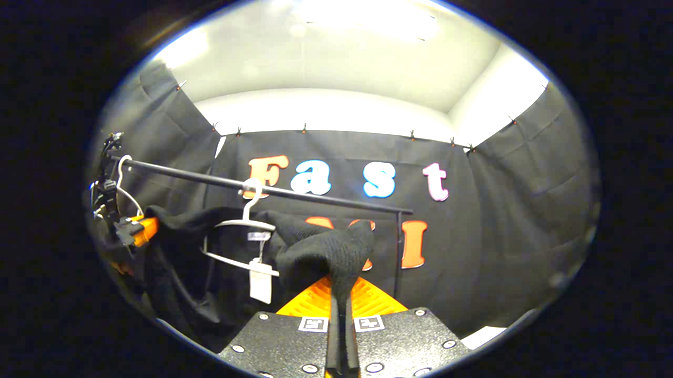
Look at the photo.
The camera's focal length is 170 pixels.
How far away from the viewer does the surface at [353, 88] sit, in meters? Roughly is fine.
Approximately 2.00 m
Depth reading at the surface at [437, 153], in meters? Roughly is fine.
Approximately 1.07 m
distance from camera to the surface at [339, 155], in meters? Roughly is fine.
Approximately 1.08 m
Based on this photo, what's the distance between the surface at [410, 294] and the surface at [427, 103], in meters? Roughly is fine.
Approximately 2.92 m
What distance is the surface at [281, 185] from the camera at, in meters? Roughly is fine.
Approximately 1.02 m
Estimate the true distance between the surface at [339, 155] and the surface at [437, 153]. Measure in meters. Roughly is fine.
Approximately 0.74 m
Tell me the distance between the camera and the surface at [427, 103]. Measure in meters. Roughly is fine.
Approximately 2.10 m
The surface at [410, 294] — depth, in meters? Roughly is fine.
Approximately 0.73 m
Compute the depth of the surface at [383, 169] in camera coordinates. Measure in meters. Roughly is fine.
Approximately 1.02 m
